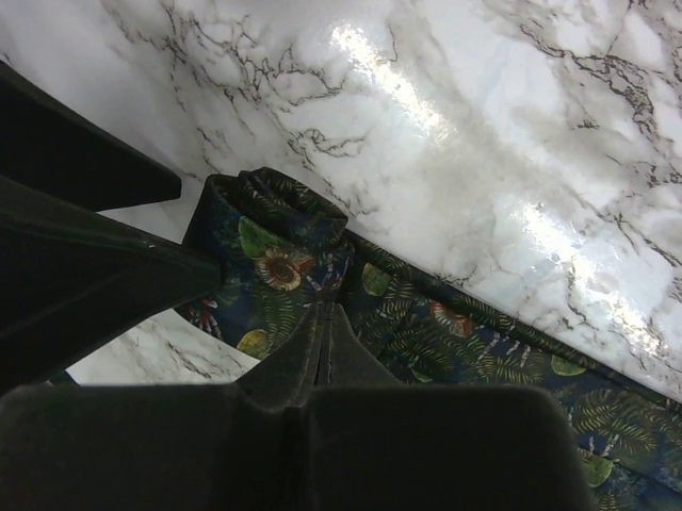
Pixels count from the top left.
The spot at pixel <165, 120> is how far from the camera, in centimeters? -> 20.4 centimeters.
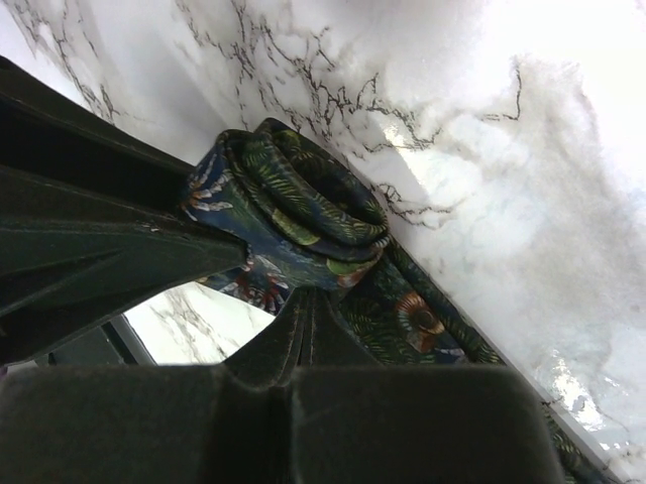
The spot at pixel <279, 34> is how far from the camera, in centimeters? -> 14.6 centimeters.
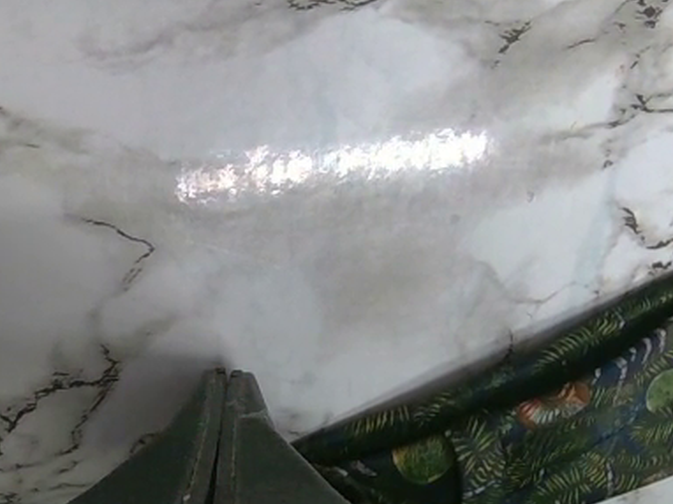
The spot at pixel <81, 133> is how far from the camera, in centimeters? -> 11.6 centimeters.
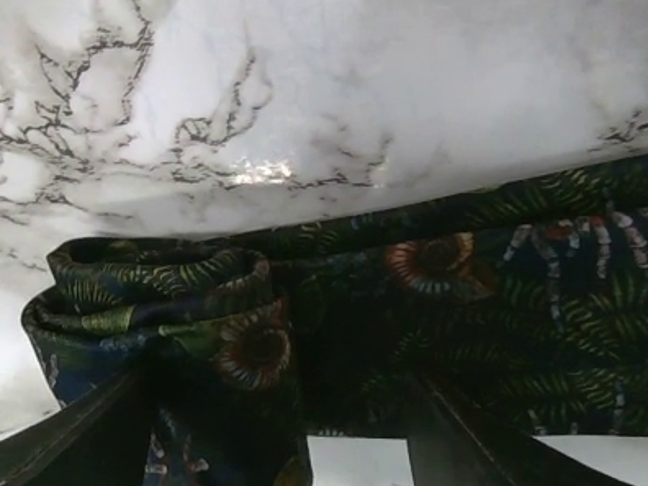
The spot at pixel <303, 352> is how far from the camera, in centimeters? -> 15.0 centimeters.
